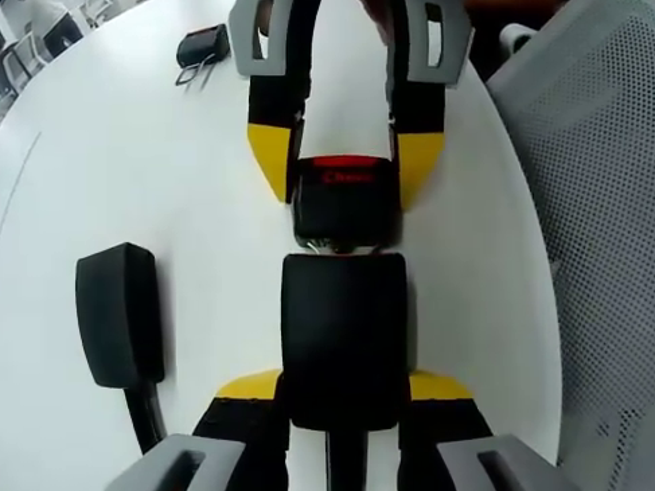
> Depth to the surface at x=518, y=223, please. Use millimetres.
139 millimetres
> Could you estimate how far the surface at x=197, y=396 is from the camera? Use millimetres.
118 millimetres
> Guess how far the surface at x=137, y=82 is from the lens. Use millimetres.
206 millimetres
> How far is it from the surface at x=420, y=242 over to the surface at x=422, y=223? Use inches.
0.4 inches
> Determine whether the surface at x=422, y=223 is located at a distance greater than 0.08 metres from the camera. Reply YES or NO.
YES
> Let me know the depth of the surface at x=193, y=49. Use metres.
0.189 metres
